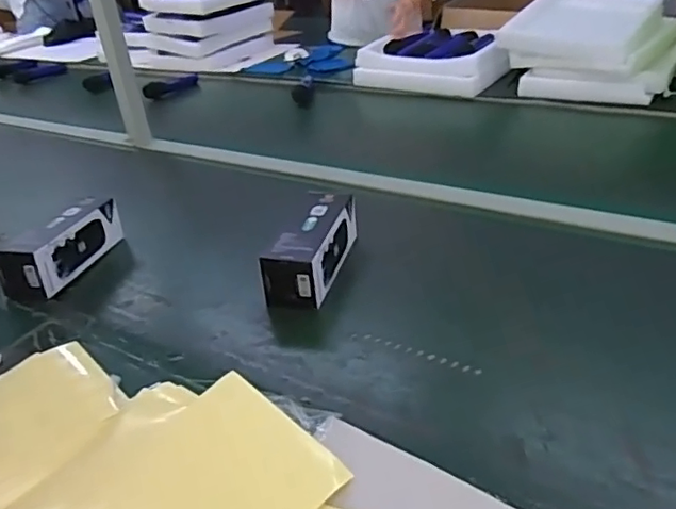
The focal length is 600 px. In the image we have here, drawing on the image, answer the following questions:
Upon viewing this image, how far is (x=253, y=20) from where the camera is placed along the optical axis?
7.020 ft

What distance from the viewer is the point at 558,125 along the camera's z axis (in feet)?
4.832

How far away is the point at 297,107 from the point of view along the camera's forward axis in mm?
1682

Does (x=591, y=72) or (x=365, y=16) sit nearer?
(x=591, y=72)

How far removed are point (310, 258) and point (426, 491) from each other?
327mm

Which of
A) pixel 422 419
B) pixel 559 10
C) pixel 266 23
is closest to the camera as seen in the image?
pixel 422 419

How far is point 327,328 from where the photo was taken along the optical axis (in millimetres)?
780

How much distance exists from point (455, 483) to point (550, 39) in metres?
1.237

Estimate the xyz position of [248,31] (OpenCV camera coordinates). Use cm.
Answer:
(-31.6, -78.9, 211.0)

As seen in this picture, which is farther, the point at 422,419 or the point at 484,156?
the point at 484,156

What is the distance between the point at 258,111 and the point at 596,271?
106.9 centimetres

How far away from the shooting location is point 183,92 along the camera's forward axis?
6.325 ft

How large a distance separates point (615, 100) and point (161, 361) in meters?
1.175

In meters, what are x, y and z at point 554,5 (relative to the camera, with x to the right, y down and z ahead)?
(0.560, -0.644, 1.548)

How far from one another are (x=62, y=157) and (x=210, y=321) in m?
0.929

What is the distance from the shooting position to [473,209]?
101.8 centimetres

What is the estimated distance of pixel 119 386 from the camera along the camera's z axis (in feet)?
2.207

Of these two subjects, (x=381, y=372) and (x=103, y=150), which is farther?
(x=103, y=150)

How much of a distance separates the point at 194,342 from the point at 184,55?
159.1cm

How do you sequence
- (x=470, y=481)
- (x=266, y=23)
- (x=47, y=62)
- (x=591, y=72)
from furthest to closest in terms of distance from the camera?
(x=47, y=62)
(x=266, y=23)
(x=591, y=72)
(x=470, y=481)

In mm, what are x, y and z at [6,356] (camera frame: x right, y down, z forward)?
(-416, 128, 756)

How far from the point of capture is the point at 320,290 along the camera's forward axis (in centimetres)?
78.9

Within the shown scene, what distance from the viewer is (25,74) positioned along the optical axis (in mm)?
2356
